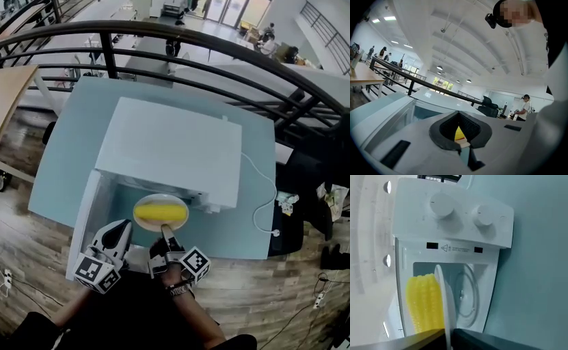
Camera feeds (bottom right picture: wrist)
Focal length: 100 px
Find the distance between the surface at (482, 259) and the camera. Round it.
around 24 centimetres
Camera distance of the surface at (489, 206)? Round it.
around 19 centimetres
Can you tell if the surface at (465, 280) is closer to the camera than the corn at (422, 301)? Reply YES or NO.
NO
distance from camera to the surface at (428, 246)? Round it.
around 18 centimetres
